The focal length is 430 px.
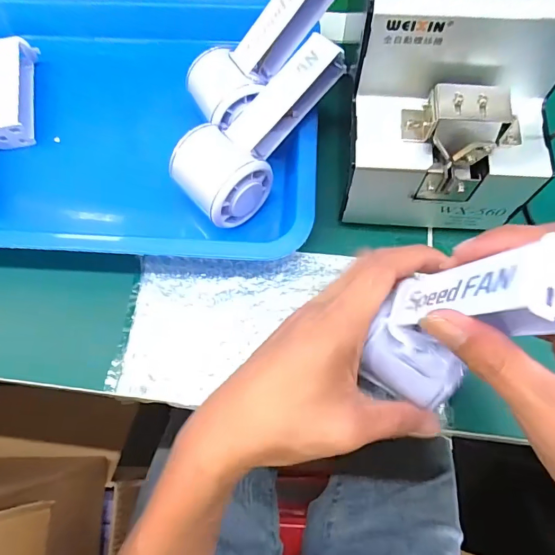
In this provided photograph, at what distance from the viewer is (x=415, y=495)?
47.6 cm

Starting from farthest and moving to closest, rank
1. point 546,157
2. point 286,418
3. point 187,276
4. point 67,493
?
1. point 67,493
2. point 187,276
3. point 546,157
4. point 286,418

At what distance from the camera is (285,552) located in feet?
1.63

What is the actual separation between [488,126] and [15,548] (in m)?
0.41

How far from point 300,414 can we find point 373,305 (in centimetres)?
6.9

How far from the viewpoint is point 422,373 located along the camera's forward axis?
0.24 meters

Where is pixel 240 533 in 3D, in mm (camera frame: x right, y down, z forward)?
(-40, 272, 453)

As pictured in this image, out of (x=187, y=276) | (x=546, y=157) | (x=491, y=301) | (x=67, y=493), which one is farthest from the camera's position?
(x=67, y=493)

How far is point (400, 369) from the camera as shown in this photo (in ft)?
0.81

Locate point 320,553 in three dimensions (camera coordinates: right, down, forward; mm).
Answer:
(45, 293, 452)

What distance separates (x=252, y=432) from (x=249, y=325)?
9.7 cm

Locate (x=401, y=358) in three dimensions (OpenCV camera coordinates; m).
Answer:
(0.071, 0.047, 0.243)

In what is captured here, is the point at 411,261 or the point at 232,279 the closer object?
the point at 411,261

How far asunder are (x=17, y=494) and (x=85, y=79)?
0.39 meters

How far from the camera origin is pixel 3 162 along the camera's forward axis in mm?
362

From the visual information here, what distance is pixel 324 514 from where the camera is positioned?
475 millimetres

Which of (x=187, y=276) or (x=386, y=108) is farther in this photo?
(x=187, y=276)

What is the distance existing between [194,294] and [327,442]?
0.15 m

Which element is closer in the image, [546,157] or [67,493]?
[546,157]

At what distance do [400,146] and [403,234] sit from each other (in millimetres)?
84

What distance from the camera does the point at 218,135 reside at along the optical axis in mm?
316

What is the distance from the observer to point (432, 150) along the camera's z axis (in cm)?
26.7

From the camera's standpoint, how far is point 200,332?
1.006 feet
